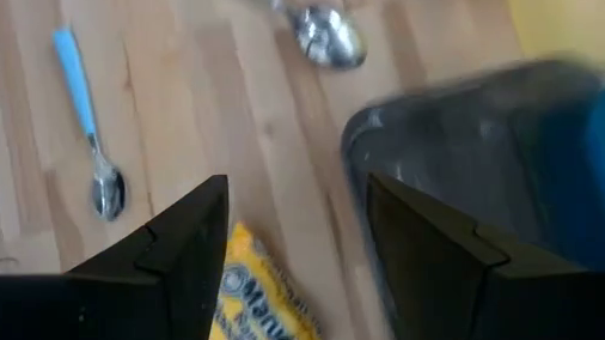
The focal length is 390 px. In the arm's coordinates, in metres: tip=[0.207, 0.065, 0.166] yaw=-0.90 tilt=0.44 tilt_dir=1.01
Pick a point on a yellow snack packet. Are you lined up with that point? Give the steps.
Yellow snack packet: pixel (261, 298)
Going straight down, the gripper lands at: (320, 168)
Offset right in the image ≈ -0.038 m
Offset up in the image ≈ -0.085 m
Image right, in the arm's axes = (cos(yaw), sin(yaw)) = (cos(-0.90), sin(-0.90)) = (0.622, -0.783)
Image up, in the arm's axes = (-sin(yaw), cos(yaw)) = (0.783, 0.622)
Move = offset right · image right + offset up · image up = -0.038 · (0.622, -0.783) + (-0.085) · (0.783, 0.622) = (-0.090, -0.023) m
New position = tip + move = (0.207, 0.065) + (-0.090, -0.023) = (0.117, 0.042) m
Length of the move = √((-0.090)² + (-0.023)²) = 0.093 m
Lined up (within 0.02 m)? 0.093 ≥ 0.02, so no
